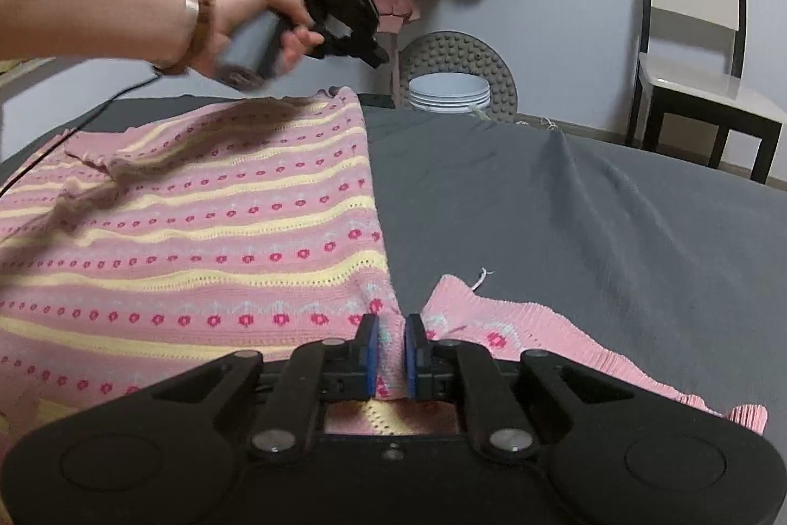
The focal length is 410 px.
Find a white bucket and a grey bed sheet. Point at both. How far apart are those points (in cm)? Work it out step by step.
White bucket: at (449, 92), depth ≈ 110.2 cm
Grey bed sheet: at (603, 223), depth ≈ 22.1 cm
Gap in the image plane ≈ 38.9 cm
Depth gap = 110.2 - 22.1 = 88.1 cm
Distance = √(gap in the image plane² + depth gap²) = √(38.9² + 88.1²) = 96.3 cm
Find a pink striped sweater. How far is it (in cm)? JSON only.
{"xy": [196, 232], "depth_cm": 23.9}
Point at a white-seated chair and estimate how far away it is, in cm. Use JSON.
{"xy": [699, 70], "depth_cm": 85.8}
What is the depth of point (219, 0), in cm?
23.3
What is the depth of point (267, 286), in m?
0.20
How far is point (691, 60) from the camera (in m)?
0.94
